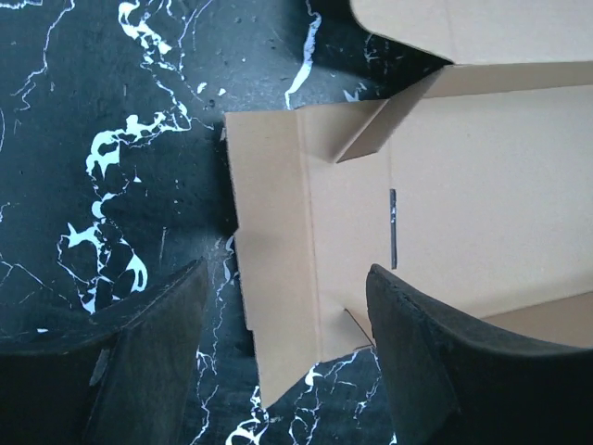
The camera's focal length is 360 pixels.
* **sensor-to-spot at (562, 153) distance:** 11.0 inches.
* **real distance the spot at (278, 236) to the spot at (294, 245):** 0.7 inches.
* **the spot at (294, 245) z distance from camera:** 9.0 inches.
